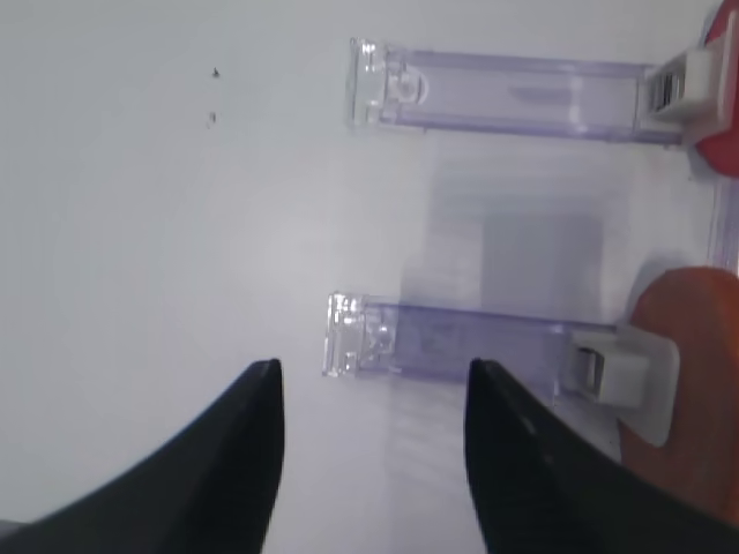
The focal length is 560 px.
1. From this vantage point, how far off is the point at x=355, y=360, in metres?
0.259
2. Compare the depth of the point at x=255, y=170 and the point at x=684, y=509; which is closer to the camera?
point at x=684, y=509
3. What's the 3D distance the point at x=684, y=509 to the point at x=255, y=170, in metres?
0.224
4. Tell me if the point at x=626, y=442 is beyond 0.45 meters from the camera. (Y/N)
N
